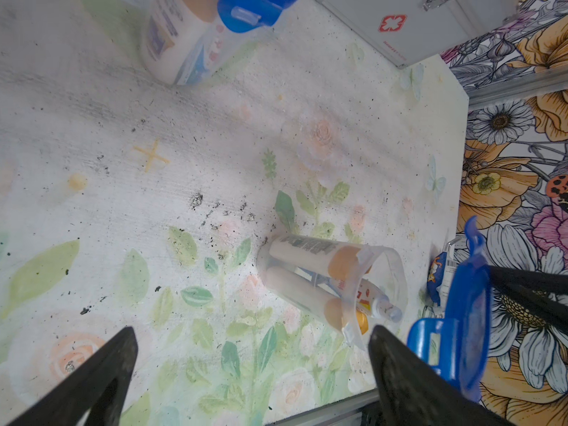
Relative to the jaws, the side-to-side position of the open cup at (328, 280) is sixty-six millimetres to the right.
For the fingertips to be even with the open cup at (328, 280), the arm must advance one hundred two millimetres.
